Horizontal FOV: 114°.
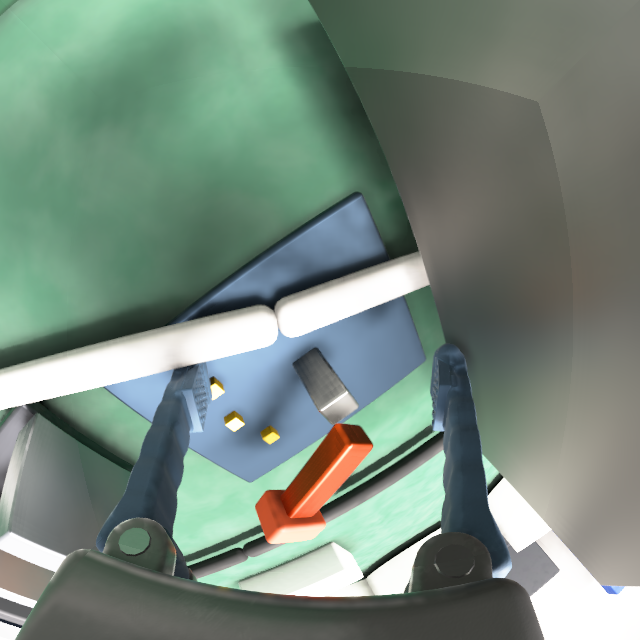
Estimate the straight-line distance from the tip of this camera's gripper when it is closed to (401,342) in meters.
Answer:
0.091

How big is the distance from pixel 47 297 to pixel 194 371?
9.4cm

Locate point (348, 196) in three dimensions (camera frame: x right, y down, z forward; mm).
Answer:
(16, -69, 170)

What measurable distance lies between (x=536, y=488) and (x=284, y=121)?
264 millimetres

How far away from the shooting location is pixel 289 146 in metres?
0.148

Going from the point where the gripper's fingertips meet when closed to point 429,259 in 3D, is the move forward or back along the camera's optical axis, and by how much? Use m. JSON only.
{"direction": "back", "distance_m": 0.044}

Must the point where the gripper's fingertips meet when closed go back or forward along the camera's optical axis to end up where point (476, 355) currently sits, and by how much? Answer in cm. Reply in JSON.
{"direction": "back", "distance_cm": 3.0}

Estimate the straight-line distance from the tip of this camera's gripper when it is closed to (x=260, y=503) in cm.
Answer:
9.3

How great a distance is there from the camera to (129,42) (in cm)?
8.9

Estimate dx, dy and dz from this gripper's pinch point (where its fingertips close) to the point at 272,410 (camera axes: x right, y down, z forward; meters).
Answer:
(-0.032, 0.034, 0.045)

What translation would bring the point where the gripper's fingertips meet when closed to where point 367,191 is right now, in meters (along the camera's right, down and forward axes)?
(0.029, -0.105, 0.003)

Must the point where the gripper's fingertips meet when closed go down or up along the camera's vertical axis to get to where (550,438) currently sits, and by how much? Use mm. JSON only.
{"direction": "down", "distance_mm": 24}

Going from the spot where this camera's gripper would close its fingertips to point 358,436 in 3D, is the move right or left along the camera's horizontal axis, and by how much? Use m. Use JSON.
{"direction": "right", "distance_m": 0.021}

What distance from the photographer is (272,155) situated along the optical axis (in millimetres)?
147

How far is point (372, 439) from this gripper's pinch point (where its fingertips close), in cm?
16.9

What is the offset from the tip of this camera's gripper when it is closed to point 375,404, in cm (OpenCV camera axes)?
(5.1, 4.6, 10.3)

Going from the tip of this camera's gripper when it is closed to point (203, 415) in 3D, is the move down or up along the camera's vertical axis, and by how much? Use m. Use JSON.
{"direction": "down", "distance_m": 0.019}

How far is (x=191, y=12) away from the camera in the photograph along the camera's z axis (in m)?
0.093

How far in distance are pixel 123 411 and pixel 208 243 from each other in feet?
0.412

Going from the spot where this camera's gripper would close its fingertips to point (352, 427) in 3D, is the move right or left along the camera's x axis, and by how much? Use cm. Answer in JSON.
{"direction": "right", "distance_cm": 1.8}
